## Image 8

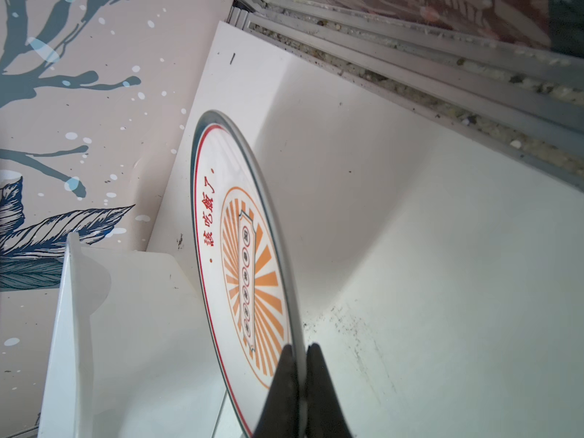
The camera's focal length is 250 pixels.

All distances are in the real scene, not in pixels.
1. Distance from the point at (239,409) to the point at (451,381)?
They're about 13.3 centimetres apart.
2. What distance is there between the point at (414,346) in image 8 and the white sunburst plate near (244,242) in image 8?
About 12.6 centimetres.
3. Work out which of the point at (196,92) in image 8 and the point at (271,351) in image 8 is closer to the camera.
The point at (271,351) in image 8 is closer.
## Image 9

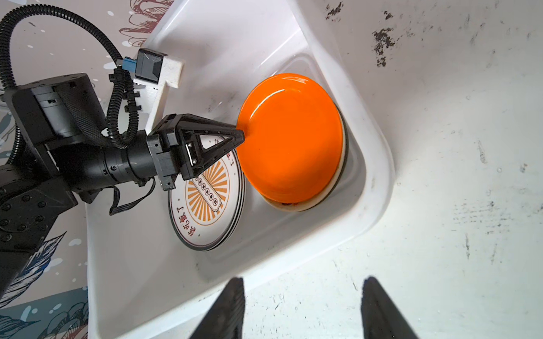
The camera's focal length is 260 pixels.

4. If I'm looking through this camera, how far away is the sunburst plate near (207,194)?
I'd estimate 45.1 centimetres.
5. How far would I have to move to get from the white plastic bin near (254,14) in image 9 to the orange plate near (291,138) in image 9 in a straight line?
Around 16.2 centimetres.
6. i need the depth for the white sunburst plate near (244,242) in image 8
It's 14.5 centimetres away.
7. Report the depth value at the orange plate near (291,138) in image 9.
33.9 centimetres, roughly.
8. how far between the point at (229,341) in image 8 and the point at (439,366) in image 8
It comes to 14.4 centimetres.
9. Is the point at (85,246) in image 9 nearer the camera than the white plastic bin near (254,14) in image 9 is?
nope
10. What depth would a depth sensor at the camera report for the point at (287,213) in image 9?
Looks like 36.8 centimetres.
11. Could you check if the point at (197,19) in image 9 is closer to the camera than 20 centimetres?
nope
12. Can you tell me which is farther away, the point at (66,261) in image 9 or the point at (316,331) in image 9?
It would be the point at (66,261) in image 9.
